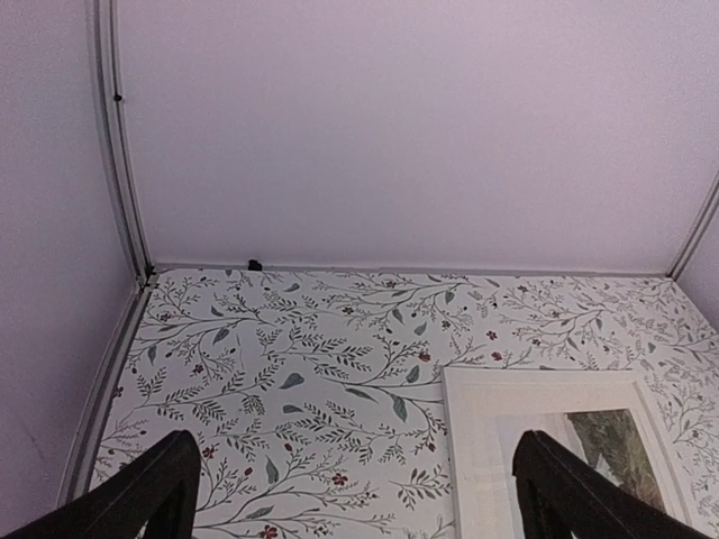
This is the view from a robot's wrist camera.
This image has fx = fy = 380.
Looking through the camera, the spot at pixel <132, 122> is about 44.9 cm away.
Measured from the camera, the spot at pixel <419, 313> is 55.3 cm away.
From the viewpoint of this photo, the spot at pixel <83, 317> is 40.3 cm away.
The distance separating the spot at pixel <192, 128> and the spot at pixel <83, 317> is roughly 29.2 cm.
